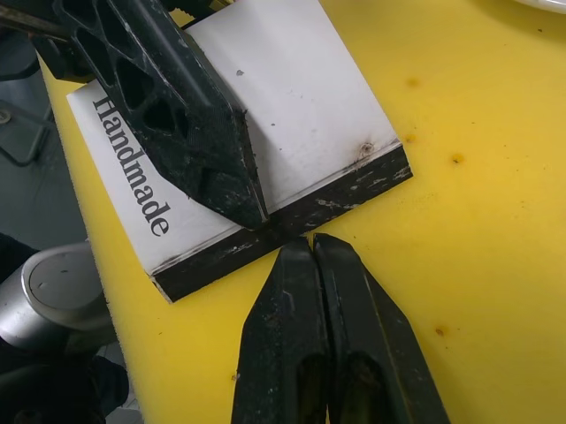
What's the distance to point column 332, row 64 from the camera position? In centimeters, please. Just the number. 10.3
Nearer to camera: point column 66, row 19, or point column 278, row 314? point column 278, row 314
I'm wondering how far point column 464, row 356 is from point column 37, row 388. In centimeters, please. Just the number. 28.1
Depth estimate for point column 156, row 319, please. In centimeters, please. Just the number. 10.8
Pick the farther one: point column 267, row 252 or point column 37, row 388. point column 37, row 388
